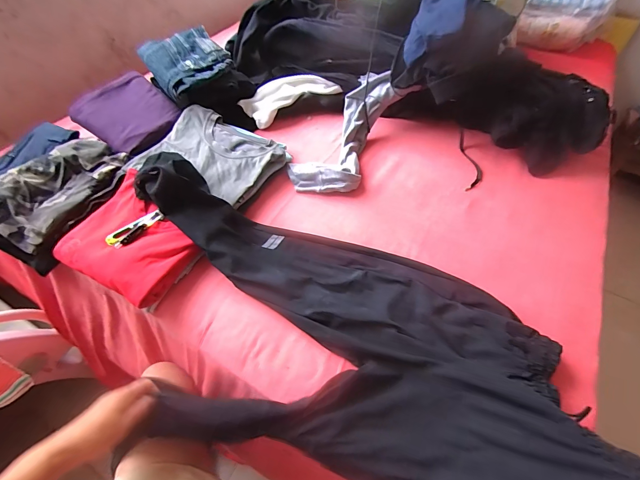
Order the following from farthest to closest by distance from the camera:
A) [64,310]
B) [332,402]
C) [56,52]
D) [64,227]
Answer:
[56,52] > [64,310] > [64,227] > [332,402]

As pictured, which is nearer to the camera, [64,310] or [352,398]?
[352,398]

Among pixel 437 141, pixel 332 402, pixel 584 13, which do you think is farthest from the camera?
pixel 584 13

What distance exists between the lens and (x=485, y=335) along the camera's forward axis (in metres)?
0.522

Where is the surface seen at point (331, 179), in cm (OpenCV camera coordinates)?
(2.8, -13.5, 72.6)

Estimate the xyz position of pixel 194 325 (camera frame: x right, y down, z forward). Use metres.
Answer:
(-0.218, 0.150, 0.577)

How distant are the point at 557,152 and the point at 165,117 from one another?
95.4 cm

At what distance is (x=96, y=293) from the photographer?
25.65 inches

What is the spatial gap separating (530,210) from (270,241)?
0.600m

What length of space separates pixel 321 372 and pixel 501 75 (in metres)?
0.820

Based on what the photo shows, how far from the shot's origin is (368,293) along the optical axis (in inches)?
23.03

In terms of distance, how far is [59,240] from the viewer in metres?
0.597

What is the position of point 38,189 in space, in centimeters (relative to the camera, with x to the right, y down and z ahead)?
(-54.4, -9.7, 64.8)

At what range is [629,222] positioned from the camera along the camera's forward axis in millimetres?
1559

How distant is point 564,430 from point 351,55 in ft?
2.935

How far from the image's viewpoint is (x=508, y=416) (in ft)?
1.326

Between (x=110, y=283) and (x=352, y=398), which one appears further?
(x=110, y=283)

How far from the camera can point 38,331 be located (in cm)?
74.4

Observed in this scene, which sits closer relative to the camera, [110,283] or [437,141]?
[110,283]

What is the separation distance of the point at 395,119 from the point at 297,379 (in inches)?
28.22

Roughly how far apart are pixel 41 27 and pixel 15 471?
1.092 meters

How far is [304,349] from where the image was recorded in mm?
530

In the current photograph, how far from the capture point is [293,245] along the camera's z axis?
2.163 ft
